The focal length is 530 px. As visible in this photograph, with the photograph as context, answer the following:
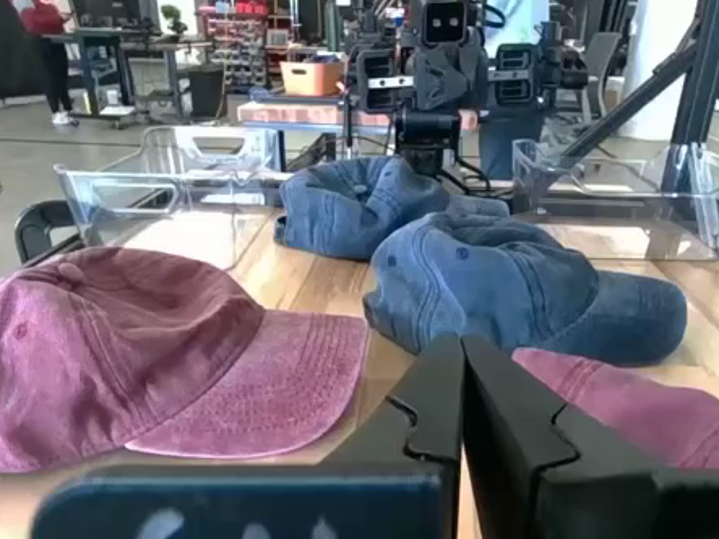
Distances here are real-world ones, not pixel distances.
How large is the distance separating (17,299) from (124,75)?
463.2 cm

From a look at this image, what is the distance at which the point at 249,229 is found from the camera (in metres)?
0.659

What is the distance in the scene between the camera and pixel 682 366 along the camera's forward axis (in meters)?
0.386

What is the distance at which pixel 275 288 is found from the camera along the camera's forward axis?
1.695 feet

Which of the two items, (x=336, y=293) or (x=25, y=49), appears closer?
(x=336, y=293)

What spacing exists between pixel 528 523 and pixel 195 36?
15.494ft

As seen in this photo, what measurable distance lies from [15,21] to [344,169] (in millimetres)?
4700

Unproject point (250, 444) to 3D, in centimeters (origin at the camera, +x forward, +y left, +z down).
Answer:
(33.3, 6.6, 10.8)

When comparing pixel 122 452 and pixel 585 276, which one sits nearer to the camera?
pixel 122 452

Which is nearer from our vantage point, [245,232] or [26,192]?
[245,232]

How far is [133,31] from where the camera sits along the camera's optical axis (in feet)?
14.075

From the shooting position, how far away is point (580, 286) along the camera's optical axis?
0.407 meters

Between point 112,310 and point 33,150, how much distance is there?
4.526 m

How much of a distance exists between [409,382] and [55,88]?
5.158m

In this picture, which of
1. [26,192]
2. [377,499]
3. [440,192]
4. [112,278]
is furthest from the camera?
[26,192]

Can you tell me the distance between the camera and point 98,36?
4277 mm

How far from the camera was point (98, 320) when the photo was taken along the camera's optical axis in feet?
1.116

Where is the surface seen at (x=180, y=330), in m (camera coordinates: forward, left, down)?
(0.362, 0.116, 0.040)

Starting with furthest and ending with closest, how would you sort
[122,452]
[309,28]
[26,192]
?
[309,28]
[26,192]
[122,452]

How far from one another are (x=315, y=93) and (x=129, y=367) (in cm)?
257.3

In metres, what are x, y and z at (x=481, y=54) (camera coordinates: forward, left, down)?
(0.533, -0.127, -0.223)

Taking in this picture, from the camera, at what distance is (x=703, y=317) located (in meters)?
0.452

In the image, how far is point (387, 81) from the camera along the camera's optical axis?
54.6 centimetres
